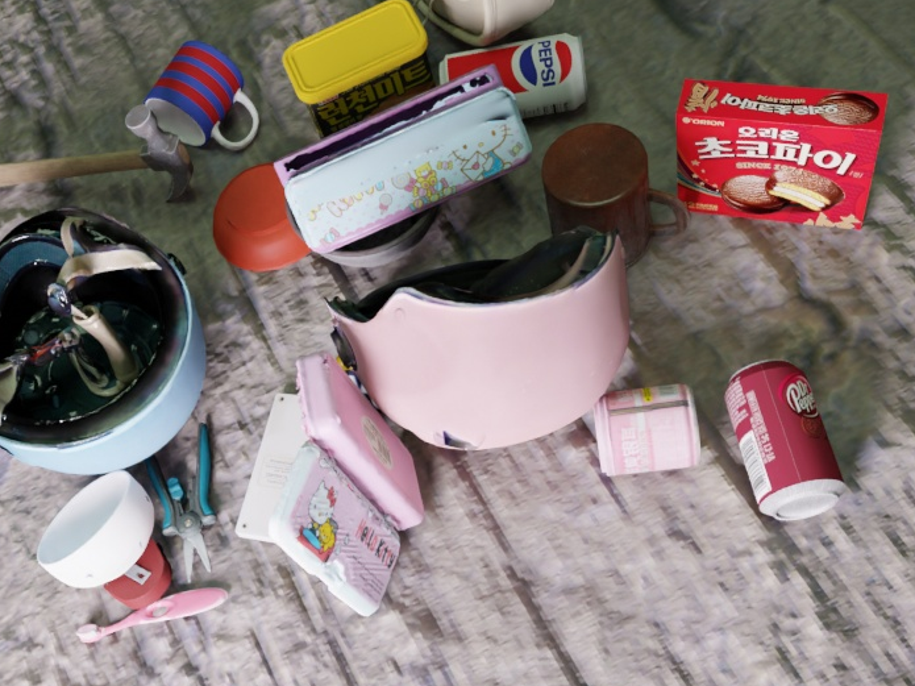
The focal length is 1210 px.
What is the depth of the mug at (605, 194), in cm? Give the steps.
Opposite edges: (557, 137), (639, 260)
Actual span ≈ 12.7 cm
Span in pixels = √((639 - 557)² + (260 - 137)²) = 148 px
Distance from the camera = focal length · actual span / span in pixels = 1210 · 12.7 / 148 = 103.8 cm
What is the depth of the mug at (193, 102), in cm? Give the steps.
Opposite edges: (162, 71), (257, 134)
Actual span ≈ 11.6 cm
Span in pixels = √((257 - 162)² + (134 - 71)²) = 114 px
Distance from the camera = focal length · actual span / span in pixels = 1210 · 11.6 / 114 = 123.1 cm
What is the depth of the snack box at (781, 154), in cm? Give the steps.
Opposite edges: (676, 142), (876, 162)
Actual span ≈ 16.6 cm
Span in pixels = √((876 - 676)² + (162 - 142)²) = 201 px
Distance from the camera = focal length · actual span / span in pixels = 1210 · 16.6 / 201 = 99.9 cm
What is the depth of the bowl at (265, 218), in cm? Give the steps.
Opposite edges: (236, 174), (277, 270)
Actual span ≈ 10.0 cm
Span in pixels = √((277 - 236)² + (270 - 174)²) = 104 px
Distance from the camera = focal length · actual span / span in pixels = 1210 · 10.0 / 104 = 116.3 cm
